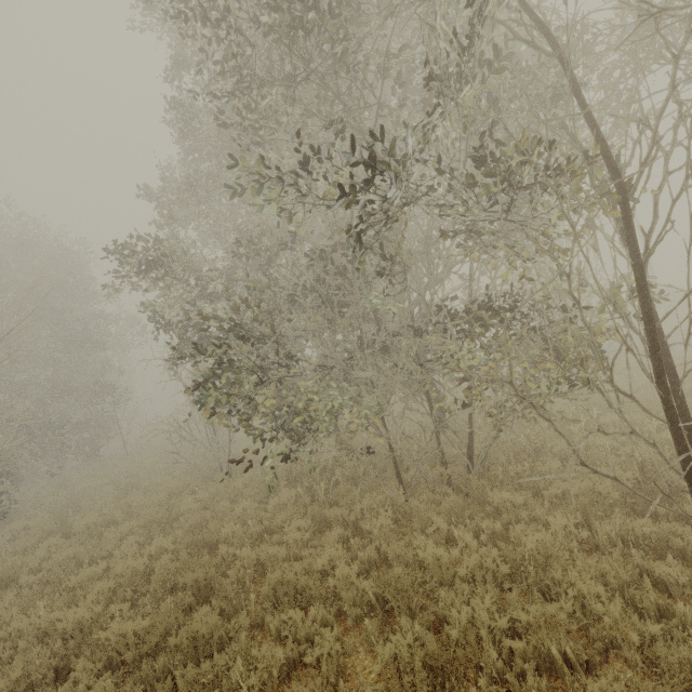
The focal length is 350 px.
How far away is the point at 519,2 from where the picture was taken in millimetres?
4961

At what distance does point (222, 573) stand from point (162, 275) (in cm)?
717

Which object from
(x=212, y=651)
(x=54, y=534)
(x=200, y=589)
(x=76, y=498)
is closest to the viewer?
(x=212, y=651)

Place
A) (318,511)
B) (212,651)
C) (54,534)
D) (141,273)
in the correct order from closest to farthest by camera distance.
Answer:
(212,651) → (318,511) → (141,273) → (54,534)

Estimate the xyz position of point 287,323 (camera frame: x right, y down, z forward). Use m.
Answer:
(-1.54, -0.58, 9.07)

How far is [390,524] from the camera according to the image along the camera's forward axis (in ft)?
19.9

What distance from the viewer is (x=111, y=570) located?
7164 mm

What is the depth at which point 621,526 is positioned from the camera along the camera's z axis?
5004 mm

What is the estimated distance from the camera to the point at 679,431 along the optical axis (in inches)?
151

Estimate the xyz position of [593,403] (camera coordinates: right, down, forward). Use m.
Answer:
(6.90, 1.61, 9.66)

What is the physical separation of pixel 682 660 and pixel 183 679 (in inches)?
194

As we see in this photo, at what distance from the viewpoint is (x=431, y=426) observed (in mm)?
13172

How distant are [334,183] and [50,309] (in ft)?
66.5

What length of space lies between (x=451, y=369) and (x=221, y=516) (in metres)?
7.91

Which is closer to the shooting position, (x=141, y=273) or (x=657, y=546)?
(x=657, y=546)

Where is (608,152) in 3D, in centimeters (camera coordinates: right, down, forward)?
(313, -231, 414)

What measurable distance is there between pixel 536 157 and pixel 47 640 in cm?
1020

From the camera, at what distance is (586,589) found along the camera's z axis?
12.2ft

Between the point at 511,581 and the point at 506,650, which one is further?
the point at 511,581

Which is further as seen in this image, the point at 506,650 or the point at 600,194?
the point at 600,194

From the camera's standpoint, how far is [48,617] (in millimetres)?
5895

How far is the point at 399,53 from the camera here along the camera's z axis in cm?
655

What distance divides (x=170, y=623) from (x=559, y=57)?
9633 millimetres
